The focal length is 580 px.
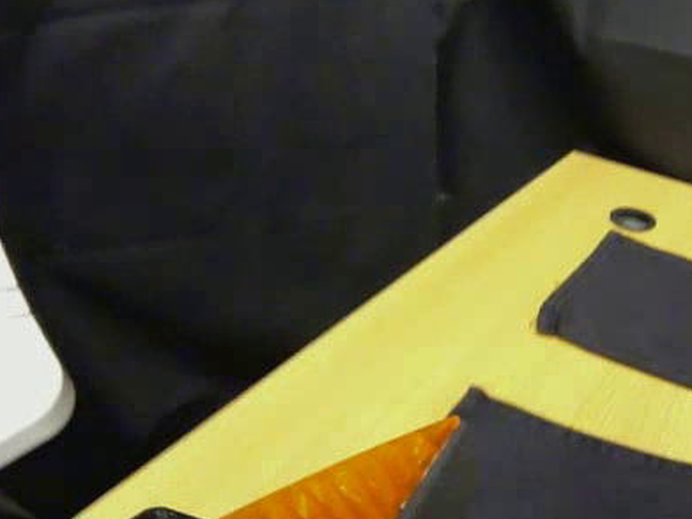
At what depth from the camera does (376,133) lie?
2.513ft

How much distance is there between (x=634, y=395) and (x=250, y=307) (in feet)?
2.068

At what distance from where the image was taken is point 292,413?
29.6cm

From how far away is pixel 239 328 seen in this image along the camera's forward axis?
0.840 meters

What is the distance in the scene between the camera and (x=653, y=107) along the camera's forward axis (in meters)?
0.605

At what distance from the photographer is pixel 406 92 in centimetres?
74.7

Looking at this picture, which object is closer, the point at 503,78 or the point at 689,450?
the point at 689,450

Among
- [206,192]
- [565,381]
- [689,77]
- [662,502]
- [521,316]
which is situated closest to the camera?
[662,502]

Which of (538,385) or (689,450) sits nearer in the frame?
(689,450)

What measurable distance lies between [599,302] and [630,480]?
15.9 cm

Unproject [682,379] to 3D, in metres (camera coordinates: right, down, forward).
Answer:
(0.188, 0.086, 0.282)

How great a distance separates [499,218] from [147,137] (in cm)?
43.9

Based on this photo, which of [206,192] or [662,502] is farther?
[206,192]

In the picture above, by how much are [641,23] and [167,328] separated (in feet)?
2.559

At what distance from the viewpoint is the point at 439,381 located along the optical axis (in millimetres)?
308

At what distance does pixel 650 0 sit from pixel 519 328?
51.4 centimetres

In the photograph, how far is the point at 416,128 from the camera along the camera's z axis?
77.8cm

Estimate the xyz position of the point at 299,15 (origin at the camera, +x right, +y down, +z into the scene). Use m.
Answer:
(-0.083, -0.326, 0.650)

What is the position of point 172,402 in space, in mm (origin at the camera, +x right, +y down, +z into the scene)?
(-292, 242, 837)

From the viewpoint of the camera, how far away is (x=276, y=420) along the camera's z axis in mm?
293

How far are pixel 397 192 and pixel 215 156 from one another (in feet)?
0.901

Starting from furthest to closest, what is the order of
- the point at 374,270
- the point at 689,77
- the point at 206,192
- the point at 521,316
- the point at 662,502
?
the point at 374,270 → the point at 206,192 → the point at 689,77 → the point at 521,316 → the point at 662,502

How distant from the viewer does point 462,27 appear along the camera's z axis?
715mm
